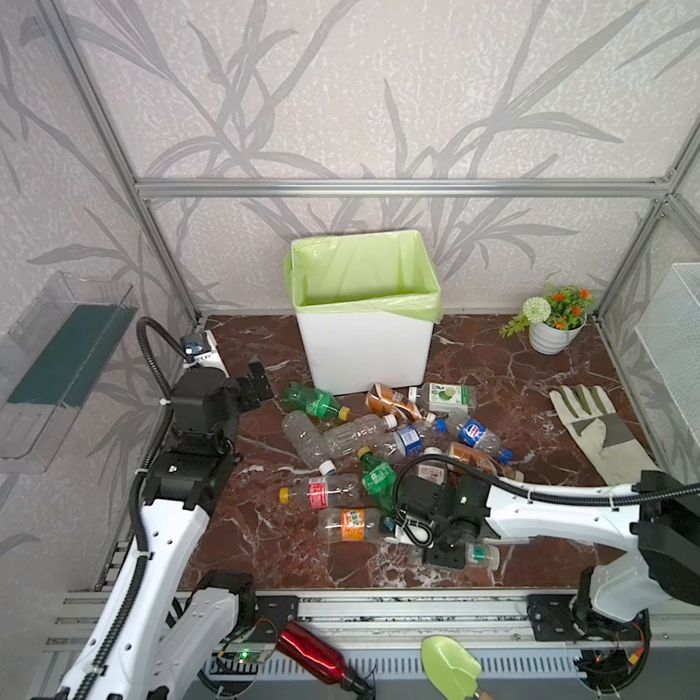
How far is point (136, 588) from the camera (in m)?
0.424
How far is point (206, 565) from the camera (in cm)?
81.3
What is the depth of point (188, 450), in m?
0.544
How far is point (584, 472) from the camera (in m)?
0.940
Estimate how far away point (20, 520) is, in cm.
68.9
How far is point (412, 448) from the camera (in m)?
0.927
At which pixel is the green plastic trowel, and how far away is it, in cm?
(454, 672), 70.0 cm
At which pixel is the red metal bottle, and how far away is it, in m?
(297, 640), 0.703 m
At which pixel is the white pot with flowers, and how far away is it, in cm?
(550, 320), 104.6 cm
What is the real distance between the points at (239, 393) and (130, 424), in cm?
49.2
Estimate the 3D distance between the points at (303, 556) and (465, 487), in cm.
40.0
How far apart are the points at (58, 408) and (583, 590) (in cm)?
82.2
